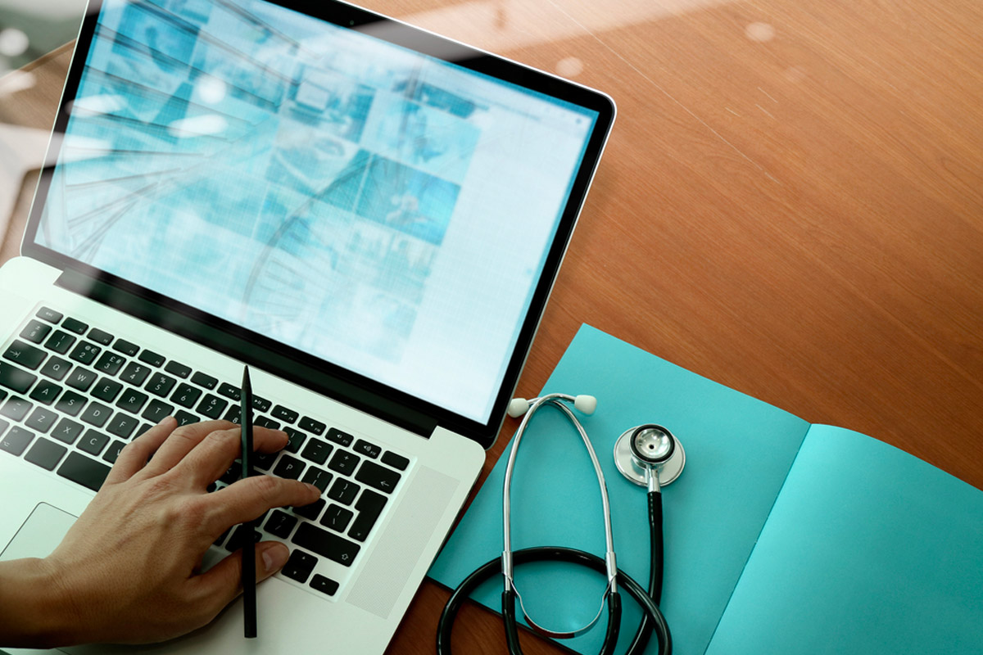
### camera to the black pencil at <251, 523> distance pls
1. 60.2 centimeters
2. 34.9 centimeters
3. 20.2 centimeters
1. 60.2 centimeters

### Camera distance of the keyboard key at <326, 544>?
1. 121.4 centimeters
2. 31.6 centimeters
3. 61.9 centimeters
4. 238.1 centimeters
3. 61.9 centimeters

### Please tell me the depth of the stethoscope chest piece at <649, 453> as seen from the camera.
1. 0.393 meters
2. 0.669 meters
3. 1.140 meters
2. 0.669 meters

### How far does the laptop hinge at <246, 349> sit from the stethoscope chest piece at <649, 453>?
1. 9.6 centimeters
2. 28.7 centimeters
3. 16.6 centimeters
2. 28.7 centimeters

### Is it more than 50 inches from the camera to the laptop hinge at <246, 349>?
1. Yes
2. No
2. No

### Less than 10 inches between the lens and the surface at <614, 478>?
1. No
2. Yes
1. No

